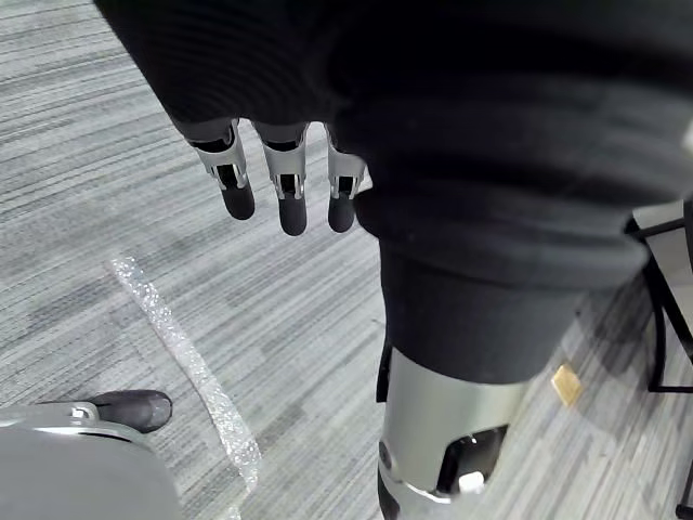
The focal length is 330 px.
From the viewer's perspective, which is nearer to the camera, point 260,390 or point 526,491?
point 260,390

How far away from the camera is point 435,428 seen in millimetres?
71

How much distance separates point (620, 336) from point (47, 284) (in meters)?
1.61

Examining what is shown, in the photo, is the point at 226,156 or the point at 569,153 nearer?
the point at 569,153

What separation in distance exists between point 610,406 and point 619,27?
1.40 meters

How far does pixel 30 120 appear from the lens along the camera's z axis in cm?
53.0

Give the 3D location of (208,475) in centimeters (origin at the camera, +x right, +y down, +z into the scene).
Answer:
(-23.5, 32.8, 52.9)

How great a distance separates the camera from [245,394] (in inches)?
22.74

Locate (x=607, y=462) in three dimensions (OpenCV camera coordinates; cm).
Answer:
(78.8, 59.3, 101.7)

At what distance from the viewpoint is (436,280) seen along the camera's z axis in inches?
2.56

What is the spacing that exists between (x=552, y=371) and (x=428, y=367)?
3.633 feet

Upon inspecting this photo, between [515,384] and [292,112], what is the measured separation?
0.08 meters

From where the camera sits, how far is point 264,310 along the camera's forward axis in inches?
24.52

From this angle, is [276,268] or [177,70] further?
[276,268]

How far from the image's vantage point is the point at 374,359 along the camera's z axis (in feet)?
2.32

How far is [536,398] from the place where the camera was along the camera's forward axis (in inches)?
36.26

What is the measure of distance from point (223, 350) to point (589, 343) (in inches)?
45.01

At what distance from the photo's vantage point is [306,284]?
67.2cm

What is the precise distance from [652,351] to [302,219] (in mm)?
1663

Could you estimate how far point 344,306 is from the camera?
27.63 inches

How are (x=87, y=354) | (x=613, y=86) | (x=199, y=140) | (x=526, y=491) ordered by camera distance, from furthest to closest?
(x=526, y=491) > (x=87, y=354) > (x=199, y=140) > (x=613, y=86)

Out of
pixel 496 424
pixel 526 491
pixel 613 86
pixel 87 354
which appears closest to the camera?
pixel 613 86

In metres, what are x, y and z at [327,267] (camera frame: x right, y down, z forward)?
(-0.059, -0.009, 0.702)
